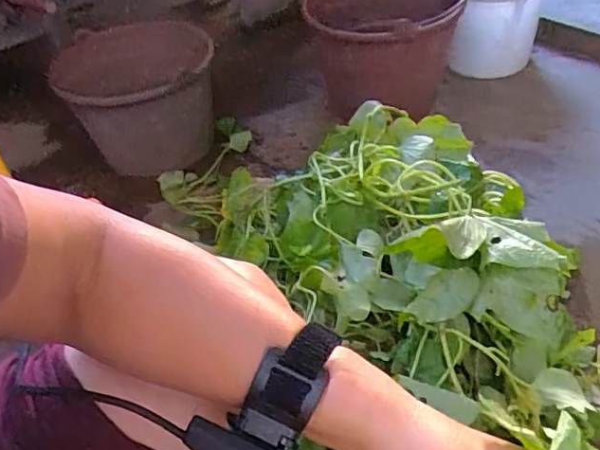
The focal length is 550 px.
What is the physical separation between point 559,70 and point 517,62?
0.433 ft

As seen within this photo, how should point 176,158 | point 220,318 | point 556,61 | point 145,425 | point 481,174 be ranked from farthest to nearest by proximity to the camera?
1. point 556,61
2. point 176,158
3. point 481,174
4. point 145,425
5. point 220,318

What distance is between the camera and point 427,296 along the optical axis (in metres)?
0.614

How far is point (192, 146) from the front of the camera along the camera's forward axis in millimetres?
1170

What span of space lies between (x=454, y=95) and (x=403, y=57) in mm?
193

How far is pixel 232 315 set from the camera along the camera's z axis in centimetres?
29.6

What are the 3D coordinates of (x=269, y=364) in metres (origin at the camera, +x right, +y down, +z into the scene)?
(-0.016, 0.073, 0.287)

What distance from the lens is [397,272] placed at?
677mm

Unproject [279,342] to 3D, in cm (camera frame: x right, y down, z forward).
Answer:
(-1.1, 6.3, 29.3)

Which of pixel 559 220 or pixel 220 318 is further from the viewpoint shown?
pixel 559 220

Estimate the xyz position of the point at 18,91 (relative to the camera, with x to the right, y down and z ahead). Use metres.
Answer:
(-0.641, -0.304, 1.255)

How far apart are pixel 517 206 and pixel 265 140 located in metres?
0.740

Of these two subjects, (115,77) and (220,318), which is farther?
(115,77)

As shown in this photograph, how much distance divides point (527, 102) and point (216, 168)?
73.0cm

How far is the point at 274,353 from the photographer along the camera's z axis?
290 mm

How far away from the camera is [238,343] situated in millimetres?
295

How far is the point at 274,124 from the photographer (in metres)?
1.267

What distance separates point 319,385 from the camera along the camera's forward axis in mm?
284

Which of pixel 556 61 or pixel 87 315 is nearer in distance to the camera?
pixel 87 315

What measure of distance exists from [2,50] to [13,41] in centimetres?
3.4

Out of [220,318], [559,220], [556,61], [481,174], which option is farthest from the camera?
[556,61]

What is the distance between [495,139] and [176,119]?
0.658 metres

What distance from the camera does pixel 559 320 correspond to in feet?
2.340
